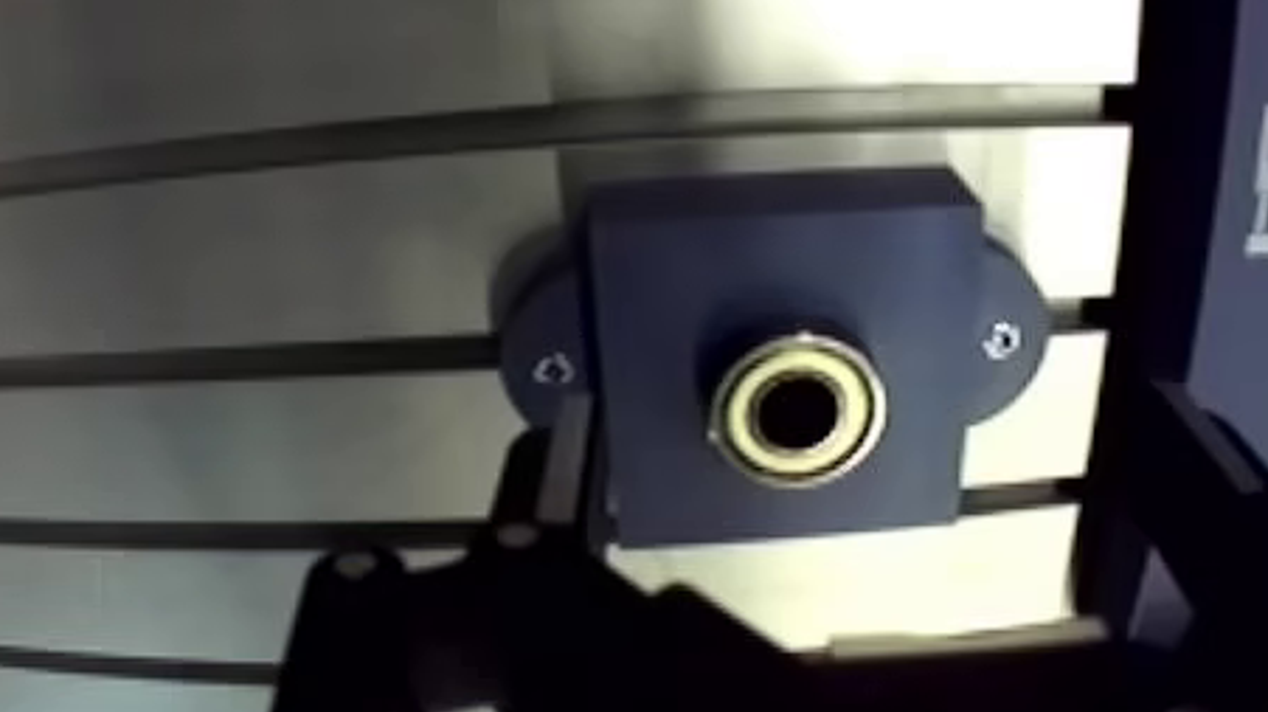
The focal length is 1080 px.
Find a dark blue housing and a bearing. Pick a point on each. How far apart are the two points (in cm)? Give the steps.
Dark blue housing: at (656, 316), depth: about 20.5 cm
Bearing: at (799, 403), depth: about 21.1 cm
Offset in the image plane: about 3.3 cm
Depth offset = 21.1 - 20.5 = 0.6 cm
Straight-line distance = sqrt(offset in the image plane^2 + depth offset^2) = sqrt(3.3^2 + 0.6^2) = 3.4 cm
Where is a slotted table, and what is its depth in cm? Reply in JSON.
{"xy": [201, 178], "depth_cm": 21.5}
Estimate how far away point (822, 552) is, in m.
0.263
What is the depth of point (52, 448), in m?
0.242
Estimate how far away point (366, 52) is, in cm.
20.5
